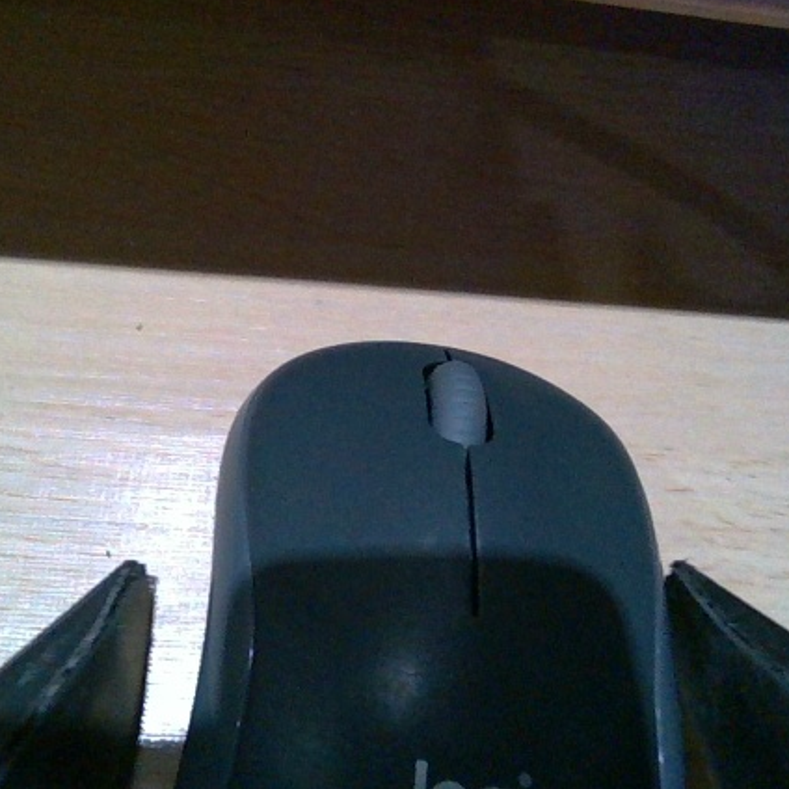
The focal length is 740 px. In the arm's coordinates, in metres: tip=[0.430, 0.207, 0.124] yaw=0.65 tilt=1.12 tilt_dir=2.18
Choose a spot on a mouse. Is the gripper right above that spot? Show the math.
Mouse: at (436, 678)
Where the gripper would land: (397, 591)
Error right in the picture ≈ 0.001 m
Error up in the picture ≈ -0.016 m
Picture right, in the arm's axes = (cos(yaw), sin(yaw)) = (cos(0.65), sin(0.65)) = (0.796, 0.605)
Picture up, in the arm's axes = (-sin(yaw), cos(yaw)) = (-0.605, 0.796)
Move = error right × picture right + error up × picture up = 0.001 × (0.796, 0.605) + (-0.016) × (-0.605, 0.796) = (0.010, -0.012) m
Goal = tip + move = (0.430, 0.207) + (0.010, -0.012) = (0.440, 0.195) m
Distance to move = √(0.010² + (-0.012)²) = 0.016 m
Lined up (within 0.02 m)? 0.016 < 0.02, so yes
